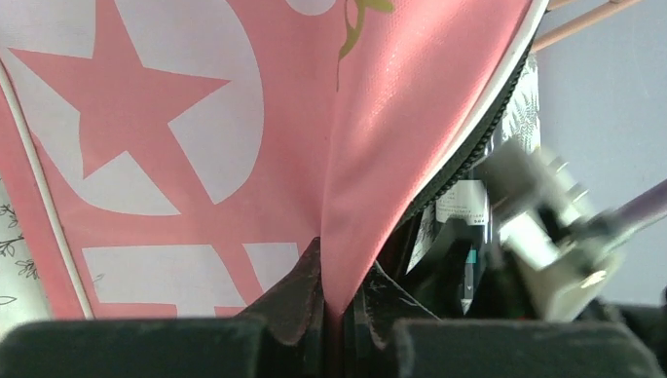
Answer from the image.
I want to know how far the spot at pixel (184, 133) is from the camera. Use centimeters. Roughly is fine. The distance between the camera and the spot at pixel (184, 133) comes out to 21 centimetres.
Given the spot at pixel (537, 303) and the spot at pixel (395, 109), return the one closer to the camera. Looking at the spot at pixel (537, 303) and the spot at pixel (395, 109), what sits nearer the lens is the spot at pixel (395, 109).
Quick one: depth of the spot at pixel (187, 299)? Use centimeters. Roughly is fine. The spot at pixel (187, 299) lies at roughly 22 centimetres from the camera.
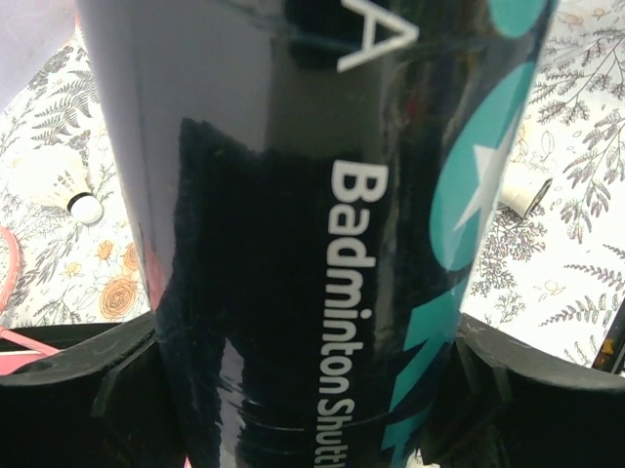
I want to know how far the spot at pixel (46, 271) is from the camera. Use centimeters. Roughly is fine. The distance between the camera and the spot at pixel (46, 271) comes out to 41 centimetres.
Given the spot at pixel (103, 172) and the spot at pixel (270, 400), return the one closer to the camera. Looking at the spot at pixel (103, 172) and the spot at pixel (270, 400), what sits nearer the lens is the spot at pixel (270, 400).
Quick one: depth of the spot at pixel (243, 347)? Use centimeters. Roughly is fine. The spot at pixel (243, 347) lies at roughly 7 centimetres from the camera.
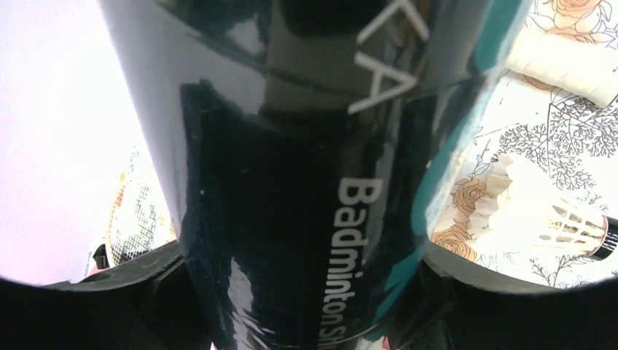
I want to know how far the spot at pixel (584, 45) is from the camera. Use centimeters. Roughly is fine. The distance between the camera and the spot at pixel (584, 45) comes out to 18 centimetres.
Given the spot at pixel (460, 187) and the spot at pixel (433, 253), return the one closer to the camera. Looking at the spot at pixel (460, 187) and the spot at pixel (433, 253), what sits nearer the lens is the spot at pixel (433, 253).
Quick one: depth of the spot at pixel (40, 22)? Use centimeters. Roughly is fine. The spot at pixel (40, 22) lies at roughly 46 centimetres from the camera.
